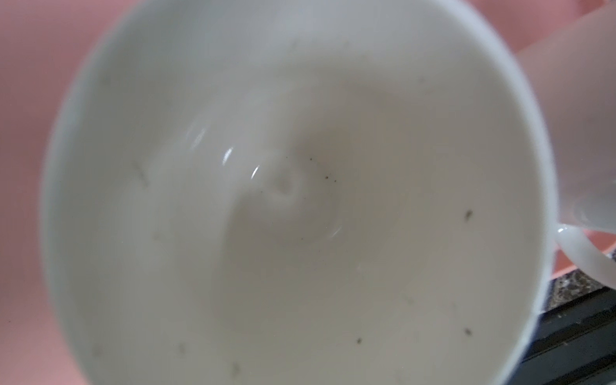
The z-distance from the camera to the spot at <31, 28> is 12.4 cm.
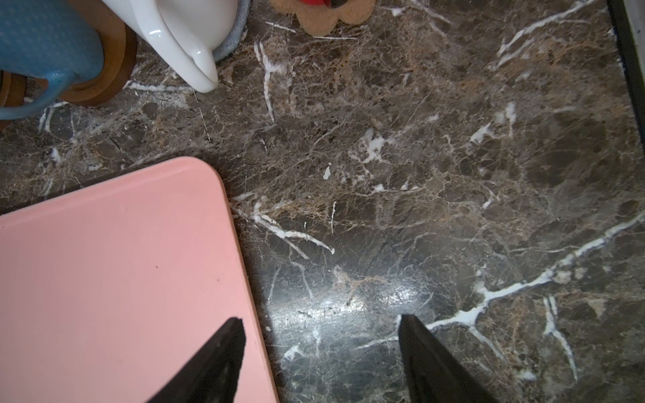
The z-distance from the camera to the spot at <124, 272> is 22.5 cm.
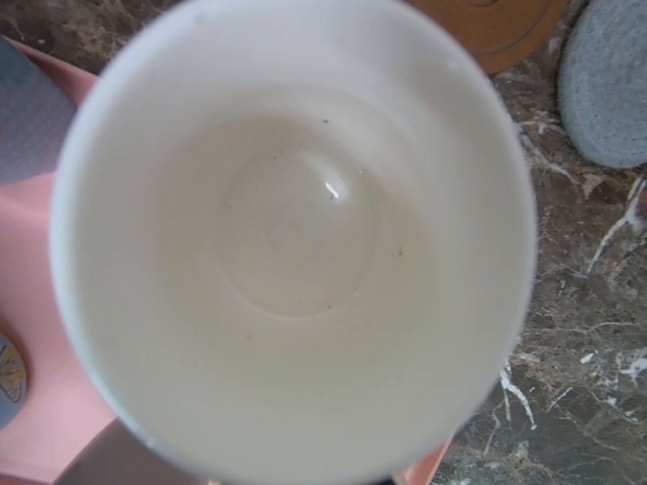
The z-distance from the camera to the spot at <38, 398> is 17.4 cm.
